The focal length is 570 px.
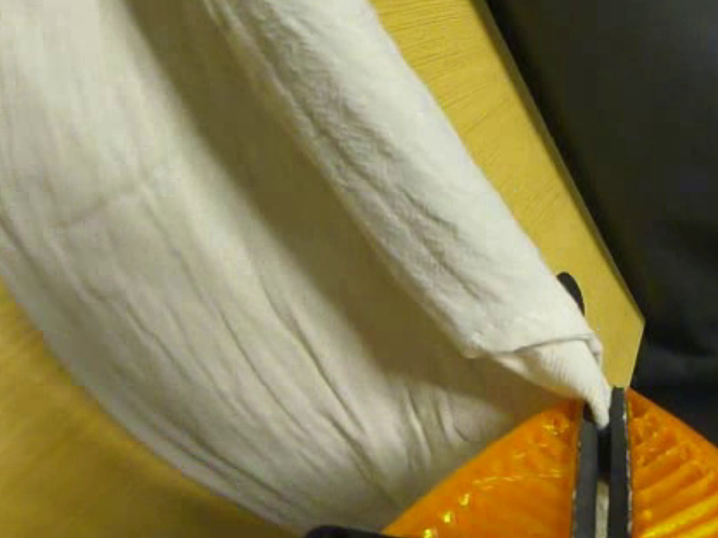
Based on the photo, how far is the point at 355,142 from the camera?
113 millimetres

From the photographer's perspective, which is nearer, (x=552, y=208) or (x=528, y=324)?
(x=528, y=324)

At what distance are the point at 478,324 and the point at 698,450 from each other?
2.09 inches

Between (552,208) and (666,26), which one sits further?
(552,208)

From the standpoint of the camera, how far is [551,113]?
0.51m

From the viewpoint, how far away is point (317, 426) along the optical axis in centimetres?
14.8

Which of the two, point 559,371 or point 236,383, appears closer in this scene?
point 559,371

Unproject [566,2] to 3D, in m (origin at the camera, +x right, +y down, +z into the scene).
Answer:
(0.172, -0.271, 0.416)

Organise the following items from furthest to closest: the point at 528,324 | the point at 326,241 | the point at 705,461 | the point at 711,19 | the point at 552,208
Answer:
the point at 552,208 → the point at 711,19 → the point at 326,241 → the point at 528,324 → the point at 705,461

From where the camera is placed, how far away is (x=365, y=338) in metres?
0.15

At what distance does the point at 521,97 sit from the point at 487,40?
0.07 metres

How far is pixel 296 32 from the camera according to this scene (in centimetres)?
10.7

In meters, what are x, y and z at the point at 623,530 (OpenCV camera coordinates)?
(0.034, 0.048, 0.071)

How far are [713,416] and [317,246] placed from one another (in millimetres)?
738

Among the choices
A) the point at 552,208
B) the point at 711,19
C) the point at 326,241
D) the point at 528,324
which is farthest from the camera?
the point at 552,208

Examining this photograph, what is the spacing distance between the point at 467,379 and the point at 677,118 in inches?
16.59

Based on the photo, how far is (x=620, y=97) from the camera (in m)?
0.44

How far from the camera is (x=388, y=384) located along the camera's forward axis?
0.15 m

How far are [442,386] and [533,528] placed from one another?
72mm

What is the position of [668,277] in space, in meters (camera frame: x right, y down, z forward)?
(0.343, 0.020, 0.553)

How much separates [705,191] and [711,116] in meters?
0.09

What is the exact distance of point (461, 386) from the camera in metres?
0.14

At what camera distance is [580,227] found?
0.54 metres
